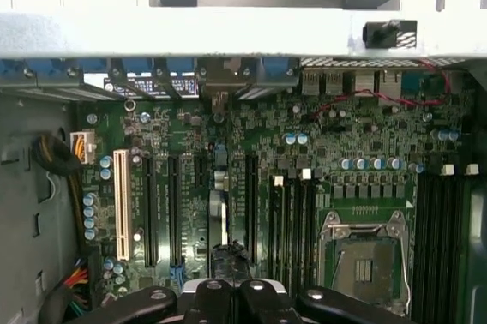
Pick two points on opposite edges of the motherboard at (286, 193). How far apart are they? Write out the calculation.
True size ≈ 30.8 cm
Edges: (84, 196), (464, 191)
Apparent size = √((464 − 84)² + (196 − 191)²) = 380 px
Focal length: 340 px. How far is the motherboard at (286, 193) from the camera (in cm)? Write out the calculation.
Distance = focal length × true size ÷ apparent size = 340 × 30.8 ÷ 380 = 27.6 cm
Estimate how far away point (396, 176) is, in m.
0.275
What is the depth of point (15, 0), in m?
0.276
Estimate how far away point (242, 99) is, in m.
0.249
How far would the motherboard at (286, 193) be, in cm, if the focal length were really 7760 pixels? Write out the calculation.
Distance = focal length × true size ÷ apparent size = 7760 × 30.8 ÷ 380 = 629.0 cm
